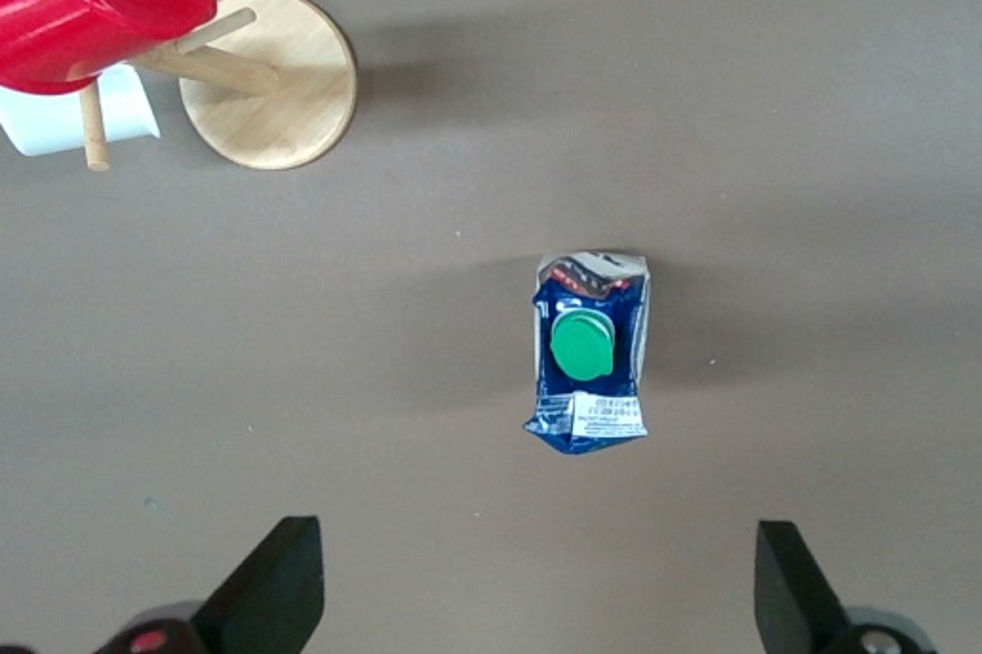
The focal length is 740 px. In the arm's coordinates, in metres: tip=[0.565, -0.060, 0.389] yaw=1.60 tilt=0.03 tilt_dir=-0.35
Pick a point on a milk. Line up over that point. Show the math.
Milk: pixel (590, 348)
Spot straight below the gripper: (568, 367)
Gap right in the image ~ 0.011 m
Gap up in the image ~ 0.009 m
Image right, in the arm's axes = (cos(yaw), sin(yaw)) = (cos(1.60), sin(1.60)) = (-0.029, 1.000)
Image up, in the arm's axes = (-sin(yaw), cos(yaw)) = (-1.000, -0.029)
Move = gap right * image right + gap up * image up = 0.011 * (-0.029, 1.000) + 0.009 * (-1.000, -0.029) = (-0.009, 0.011) m
Goal = tip + move = (0.565, -0.060) + (-0.009, 0.011) = (0.556, -0.049) m
Length of the move = sqrt((-0.009)**2 + 0.011**2) = 0.014 m
Lined up already (within 0.02 m)? 0.014 < 0.02, so yes
